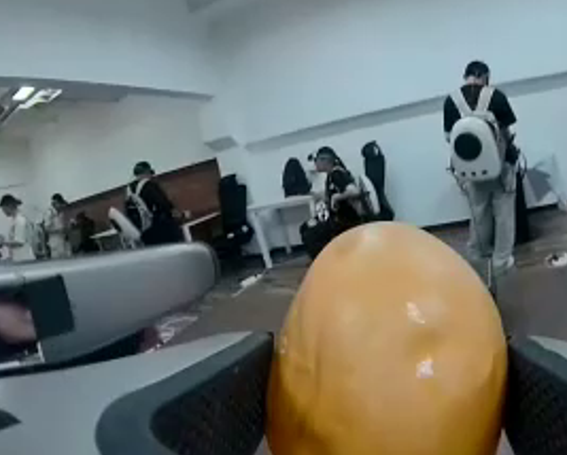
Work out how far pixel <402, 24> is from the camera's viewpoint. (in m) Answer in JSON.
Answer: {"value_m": 3.0}
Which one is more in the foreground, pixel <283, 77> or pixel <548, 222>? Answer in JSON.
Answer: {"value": "pixel <548, 222>"}
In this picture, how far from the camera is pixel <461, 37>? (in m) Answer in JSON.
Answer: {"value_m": 2.7}
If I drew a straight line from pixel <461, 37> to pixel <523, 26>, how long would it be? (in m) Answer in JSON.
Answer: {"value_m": 0.7}
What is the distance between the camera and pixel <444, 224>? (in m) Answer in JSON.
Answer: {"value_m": 3.5}
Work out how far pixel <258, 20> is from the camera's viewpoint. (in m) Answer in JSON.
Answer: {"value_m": 3.8}
